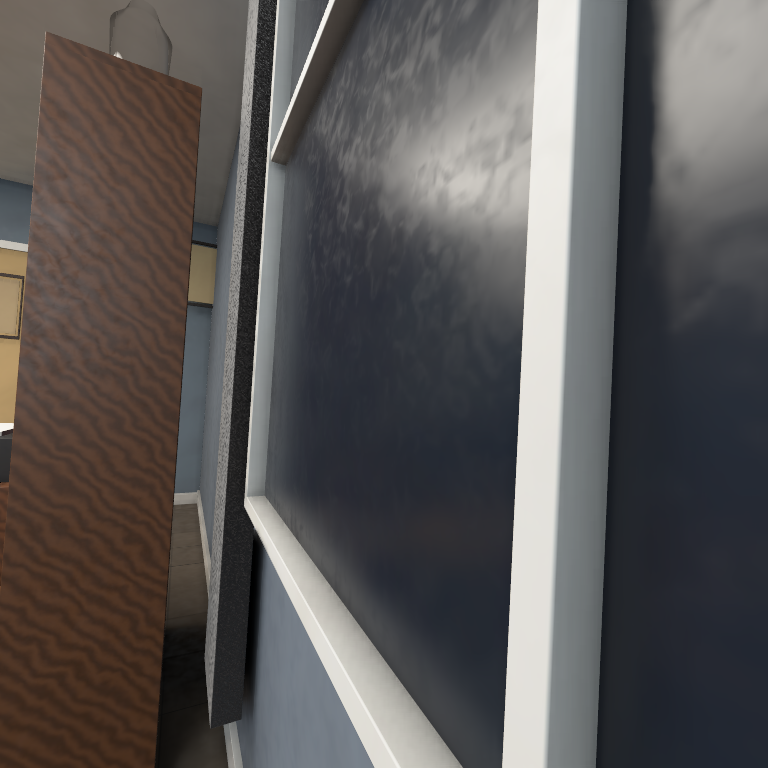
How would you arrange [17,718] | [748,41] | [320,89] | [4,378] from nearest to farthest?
[748,41] → [320,89] → [17,718] → [4,378]

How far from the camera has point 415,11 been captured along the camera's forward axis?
40.5 centimetres

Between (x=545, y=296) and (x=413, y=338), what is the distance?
18.4cm

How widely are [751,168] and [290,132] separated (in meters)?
0.88

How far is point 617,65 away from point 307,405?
0.56 metres

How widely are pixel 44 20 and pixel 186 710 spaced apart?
283.9cm

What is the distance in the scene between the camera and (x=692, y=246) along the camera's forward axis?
0.548 feet

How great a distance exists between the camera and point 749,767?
14.1cm

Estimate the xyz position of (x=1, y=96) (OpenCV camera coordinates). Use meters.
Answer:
(-2.144, -1.611, 2.232)

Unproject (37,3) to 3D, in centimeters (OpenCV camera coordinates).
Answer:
(-144.5, -158.7, 166.1)

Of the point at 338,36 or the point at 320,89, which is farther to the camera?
the point at 320,89

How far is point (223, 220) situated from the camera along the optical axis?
3176mm

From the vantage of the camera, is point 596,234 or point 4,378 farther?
point 4,378

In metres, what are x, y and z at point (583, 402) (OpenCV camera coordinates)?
(0.093, 0.009, 0.186)

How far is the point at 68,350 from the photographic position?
3.168 ft

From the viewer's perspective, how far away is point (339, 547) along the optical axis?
0.50m

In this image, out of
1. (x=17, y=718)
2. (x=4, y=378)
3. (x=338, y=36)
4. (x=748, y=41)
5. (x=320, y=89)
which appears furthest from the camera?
(x=4, y=378)

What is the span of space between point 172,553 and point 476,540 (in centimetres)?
288.7

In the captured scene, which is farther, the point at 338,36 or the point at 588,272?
the point at 338,36

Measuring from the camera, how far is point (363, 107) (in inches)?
20.41

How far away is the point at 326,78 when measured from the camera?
0.68 metres

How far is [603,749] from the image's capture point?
0.19 meters

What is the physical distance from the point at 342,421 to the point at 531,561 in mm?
351
